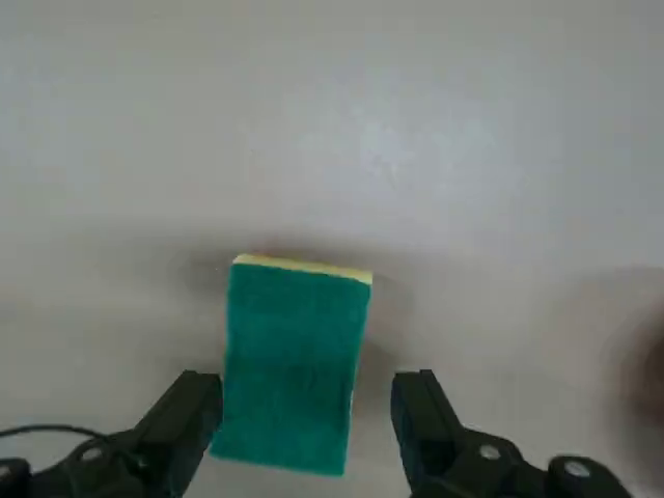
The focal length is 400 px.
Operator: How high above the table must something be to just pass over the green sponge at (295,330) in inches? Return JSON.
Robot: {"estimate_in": 1}
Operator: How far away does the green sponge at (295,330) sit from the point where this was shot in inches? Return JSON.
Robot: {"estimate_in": 7}
